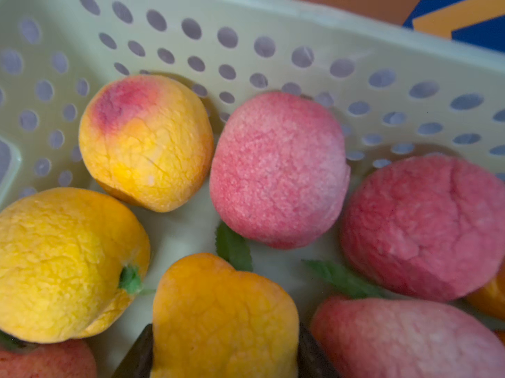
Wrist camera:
Q1. the peach at pixel (x=279, y=169) how wide
A1. Around 5.8 cm, I'd say.

Q2. Not the pixel distance, the real one: how far is the peach at pixel (x=279, y=169) from the basket at pixel (x=15, y=67)?
A2. About 11.5 cm apart.

